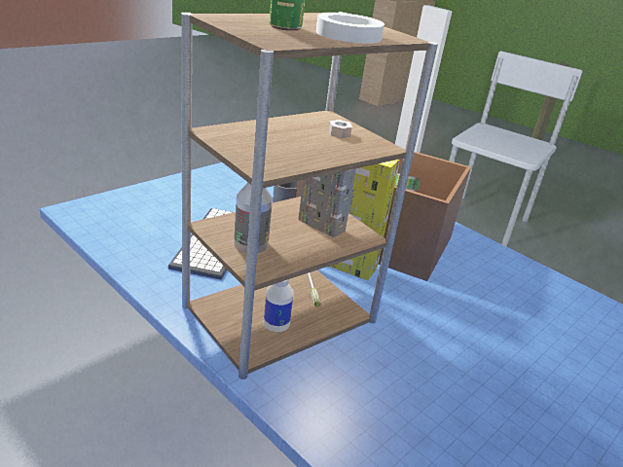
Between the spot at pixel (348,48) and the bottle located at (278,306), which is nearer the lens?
The spot at pixel (348,48).
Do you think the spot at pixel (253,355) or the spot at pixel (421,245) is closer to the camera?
The spot at pixel (253,355).
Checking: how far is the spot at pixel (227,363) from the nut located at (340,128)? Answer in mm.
492 millimetres.
